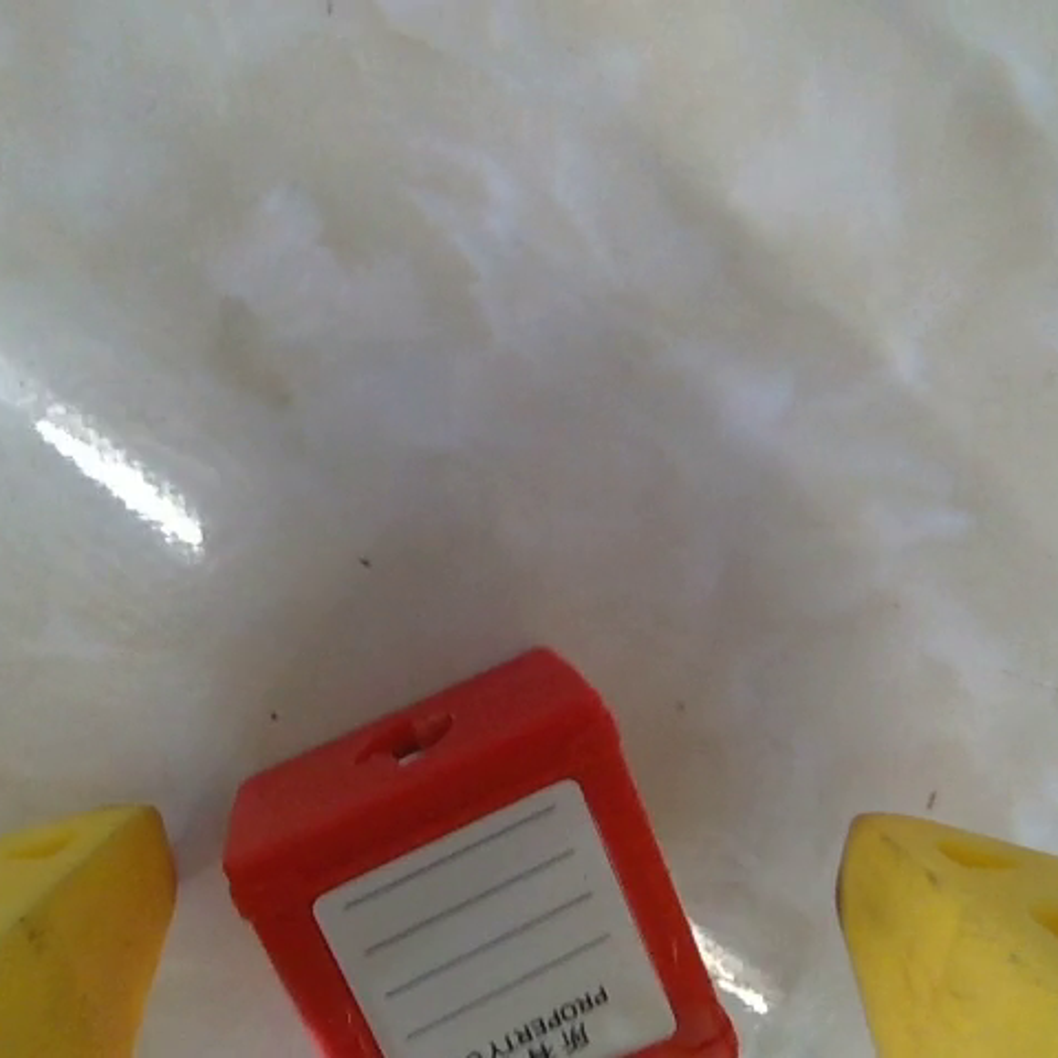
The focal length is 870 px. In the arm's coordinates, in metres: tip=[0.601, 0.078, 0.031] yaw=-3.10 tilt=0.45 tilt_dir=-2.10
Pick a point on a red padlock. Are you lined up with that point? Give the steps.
Red padlock: pixel (452, 882)
Spot straight below the gripper: (506, 852)
Error right in the image ≈ -0.008 m
Error up in the image ≈ 0.002 m
Image right, in the arm's axes = (cos(yaw), sin(yaw)) = (cos(-3.10), sin(-3.10)) = (-0.999, -0.042)
Image up, in the arm's axes = (-sin(yaw), cos(yaw)) = (0.042, -0.999)
Move = error right × image right + error up × image up = -0.008 × (-0.999, -0.042) + 0.002 × (0.042, -0.999) = (0.008, -0.002) m
Goal = tip + move = (0.601, 0.078) + (0.008, -0.002) = (0.609, 0.076) m
Distance to move = √(0.008² + (-0.002)²) = 0.008 m
Lined up (within 0.02 m)? 0.008 < 0.02, so yes
